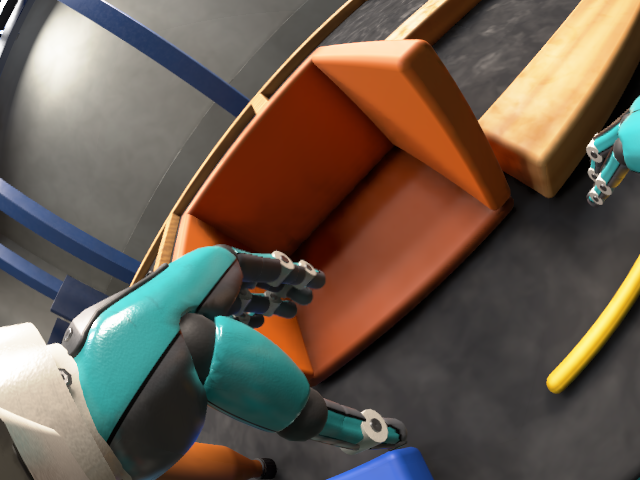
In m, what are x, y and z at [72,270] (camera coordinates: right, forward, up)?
(-4.400, 3.877, -0.542)

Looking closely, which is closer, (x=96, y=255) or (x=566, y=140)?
(x=566, y=140)

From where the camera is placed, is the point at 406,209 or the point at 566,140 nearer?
the point at 566,140

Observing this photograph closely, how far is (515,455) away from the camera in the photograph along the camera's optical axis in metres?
0.149

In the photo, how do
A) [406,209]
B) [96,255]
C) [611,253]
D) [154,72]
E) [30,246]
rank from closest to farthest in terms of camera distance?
[611,253] < [406,209] < [96,255] < [154,72] < [30,246]

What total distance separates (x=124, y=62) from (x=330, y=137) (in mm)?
3925

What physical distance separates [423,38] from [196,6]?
3.582m

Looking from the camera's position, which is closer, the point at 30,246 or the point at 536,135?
the point at 536,135

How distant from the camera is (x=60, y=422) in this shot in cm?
2.1

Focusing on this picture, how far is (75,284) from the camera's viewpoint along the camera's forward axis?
2.605 metres

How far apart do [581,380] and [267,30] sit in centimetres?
401.6

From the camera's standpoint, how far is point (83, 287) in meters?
2.680

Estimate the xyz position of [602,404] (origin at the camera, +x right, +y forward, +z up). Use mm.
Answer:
(210, 118, -122)

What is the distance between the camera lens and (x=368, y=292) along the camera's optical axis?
0.325 meters

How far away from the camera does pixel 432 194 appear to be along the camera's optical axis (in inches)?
12.63

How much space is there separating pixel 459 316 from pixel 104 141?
4.393m

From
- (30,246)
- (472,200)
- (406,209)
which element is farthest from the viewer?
(30,246)

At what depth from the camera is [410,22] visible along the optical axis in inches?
19.84

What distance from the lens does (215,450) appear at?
0.861ft

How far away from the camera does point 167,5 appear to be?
239.1 cm

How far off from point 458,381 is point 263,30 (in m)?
3.955

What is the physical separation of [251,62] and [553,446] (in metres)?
3.849

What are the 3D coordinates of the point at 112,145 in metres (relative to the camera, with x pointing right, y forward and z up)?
(-2.824, 3.142, 1.286)
